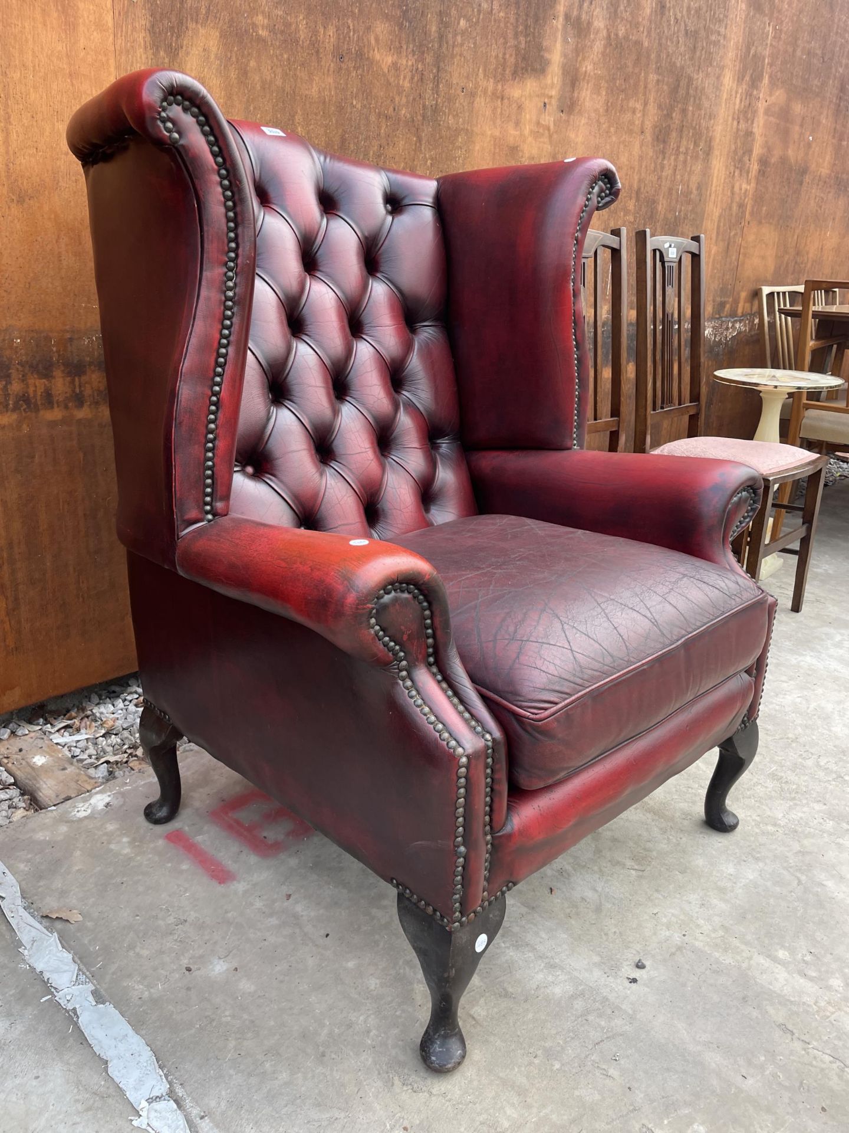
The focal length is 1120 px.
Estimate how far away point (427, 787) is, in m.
1.163
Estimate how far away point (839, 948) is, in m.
1.468
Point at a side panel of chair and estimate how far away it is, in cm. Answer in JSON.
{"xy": [170, 295], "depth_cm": 132.1}
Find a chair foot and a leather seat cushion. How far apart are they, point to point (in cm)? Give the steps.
Chair foot: pixel (446, 975), depth ≈ 123.0 cm
Leather seat cushion: pixel (584, 631), depth ≈ 128.9 cm
Offset in the image plane ≈ 40.7 cm
Depth offset = 128.9 - 123.0 = 5.9 cm
Distance = √(offset in the image plane² + depth offset²) = √(40.7² + 5.9²) = 41.1 cm
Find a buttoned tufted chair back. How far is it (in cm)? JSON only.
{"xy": [317, 318], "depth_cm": 165.4}
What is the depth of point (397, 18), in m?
2.143
